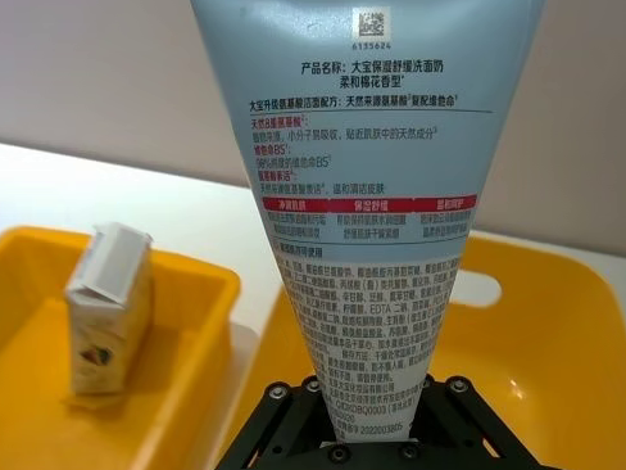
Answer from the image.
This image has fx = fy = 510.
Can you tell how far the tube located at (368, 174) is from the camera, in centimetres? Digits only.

9.1

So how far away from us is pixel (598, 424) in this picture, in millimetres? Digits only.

288

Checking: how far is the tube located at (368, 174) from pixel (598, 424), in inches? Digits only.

11.2

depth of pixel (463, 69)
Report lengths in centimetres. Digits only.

8.3

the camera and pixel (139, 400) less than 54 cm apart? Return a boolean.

true

